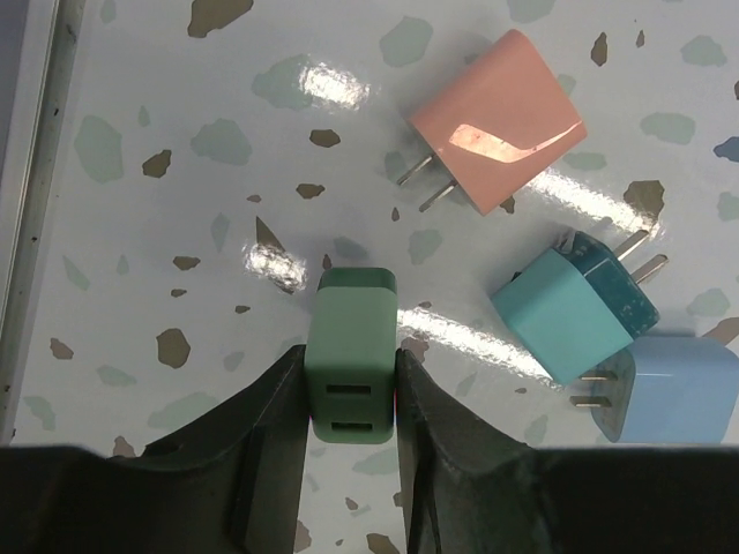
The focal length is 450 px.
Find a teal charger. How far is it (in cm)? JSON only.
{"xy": [560, 323], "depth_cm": 16.2}
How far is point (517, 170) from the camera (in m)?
0.145
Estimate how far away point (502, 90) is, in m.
0.137
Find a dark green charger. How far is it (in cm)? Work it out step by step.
Location: (352, 329)
Edge pixels: (347, 442), (353, 268)
Size in pixels = √((353 - 347)² + (442 - 268)²) = 174 px
Physical size ≈ 5.6 cm
Distance from the camera = focal length · physical size / size in pixels = 450 · 5.6 / 174 = 14.5 cm
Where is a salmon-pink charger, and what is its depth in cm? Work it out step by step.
Location: (499, 121)
Edge pixels: (444, 89), (524, 184)
Size in pixels = √((524 - 444)² + (184 - 89)²) = 124 px
Physical size ≈ 4.0 cm
Distance from the camera = focal length · physical size / size in pixels = 450 · 4.0 / 124 = 14.5 cm
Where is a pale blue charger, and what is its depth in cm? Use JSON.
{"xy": [676, 387], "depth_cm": 16.9}
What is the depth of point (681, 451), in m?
0.033
